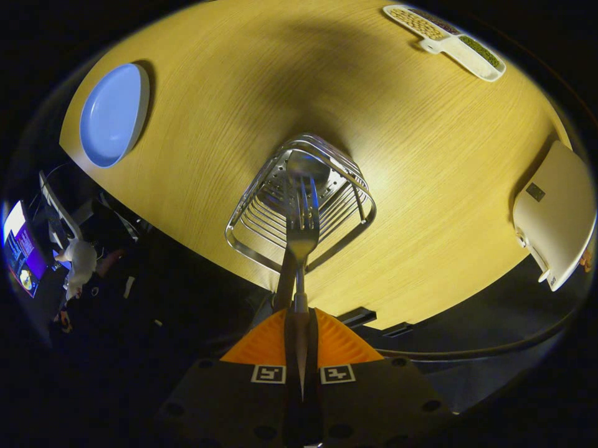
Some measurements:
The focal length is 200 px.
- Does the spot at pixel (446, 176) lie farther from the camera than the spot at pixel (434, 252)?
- no
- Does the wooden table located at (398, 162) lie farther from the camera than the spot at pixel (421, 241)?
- no
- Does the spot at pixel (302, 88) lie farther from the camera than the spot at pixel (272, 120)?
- no
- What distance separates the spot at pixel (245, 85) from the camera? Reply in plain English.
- Seen from the camera, the spot at pixel (245, 85) lies at a depth of 14.9 cm.
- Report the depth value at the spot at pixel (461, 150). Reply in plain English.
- The spot at pixel (461, 150) sits 15.1 cm from the camera.
